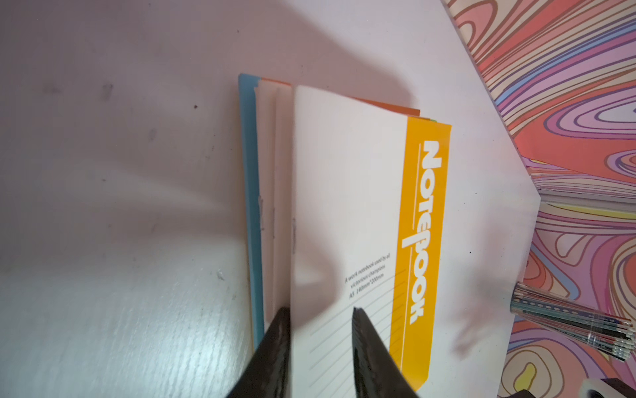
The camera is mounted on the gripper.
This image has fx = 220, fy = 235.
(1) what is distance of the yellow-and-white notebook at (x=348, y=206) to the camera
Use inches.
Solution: around 4.1 inches
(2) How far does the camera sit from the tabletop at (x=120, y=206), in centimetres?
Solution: around 8.8 centimetres
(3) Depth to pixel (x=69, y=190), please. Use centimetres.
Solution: around 7.9 centimetres
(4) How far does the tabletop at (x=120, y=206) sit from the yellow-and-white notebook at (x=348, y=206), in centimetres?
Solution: around 9.3 centimetres
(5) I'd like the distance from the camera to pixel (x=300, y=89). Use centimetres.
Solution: around 7.8 centimetres
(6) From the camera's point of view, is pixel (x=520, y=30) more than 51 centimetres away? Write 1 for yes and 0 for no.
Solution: 0
